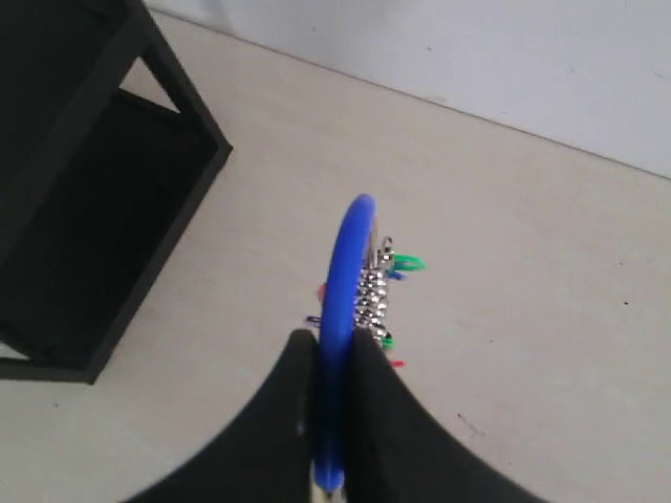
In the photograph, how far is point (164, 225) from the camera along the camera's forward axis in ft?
1.371

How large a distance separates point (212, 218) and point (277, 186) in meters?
0.061

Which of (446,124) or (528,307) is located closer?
(528,307)

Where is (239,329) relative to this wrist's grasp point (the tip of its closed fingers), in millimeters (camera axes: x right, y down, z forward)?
(-73, 45, 281)

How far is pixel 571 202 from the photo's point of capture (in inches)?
15.93

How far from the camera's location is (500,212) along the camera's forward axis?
40.8 cm

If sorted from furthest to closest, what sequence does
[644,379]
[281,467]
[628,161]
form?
[628,161]
[644,379]
[281,467]

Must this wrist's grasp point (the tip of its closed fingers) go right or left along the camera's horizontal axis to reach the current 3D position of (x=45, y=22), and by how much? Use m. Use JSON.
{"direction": "left", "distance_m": 0.153}

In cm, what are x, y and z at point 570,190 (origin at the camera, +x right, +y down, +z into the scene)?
(18.6, -3.2, 40.8)

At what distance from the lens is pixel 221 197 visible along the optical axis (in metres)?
0.437

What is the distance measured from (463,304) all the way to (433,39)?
0.194 metres

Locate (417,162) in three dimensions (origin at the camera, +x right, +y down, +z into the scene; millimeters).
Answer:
(70, -56, 428)

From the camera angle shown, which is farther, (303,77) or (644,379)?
(303,77)

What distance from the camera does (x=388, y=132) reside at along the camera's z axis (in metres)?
0.439

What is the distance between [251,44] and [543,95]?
0.262 meters

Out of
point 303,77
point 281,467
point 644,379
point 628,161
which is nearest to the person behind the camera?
point 281,467

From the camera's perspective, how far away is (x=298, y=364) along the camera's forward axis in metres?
0.097

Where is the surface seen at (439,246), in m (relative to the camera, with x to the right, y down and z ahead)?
(0.083, 0.013, 0.405)

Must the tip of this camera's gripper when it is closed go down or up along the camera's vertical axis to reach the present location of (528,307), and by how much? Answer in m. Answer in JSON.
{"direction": "down", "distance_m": 0.025}

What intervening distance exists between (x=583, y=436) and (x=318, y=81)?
0.346 metres

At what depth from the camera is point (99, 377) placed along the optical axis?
15.78 inches

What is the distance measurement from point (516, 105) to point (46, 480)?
449 millimetres

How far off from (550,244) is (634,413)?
12.7 cm

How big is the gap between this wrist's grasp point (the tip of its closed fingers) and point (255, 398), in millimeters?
37

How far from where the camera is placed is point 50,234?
1.403ft

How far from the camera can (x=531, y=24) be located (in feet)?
1.038

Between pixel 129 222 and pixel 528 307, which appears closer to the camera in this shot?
pixel 528 307
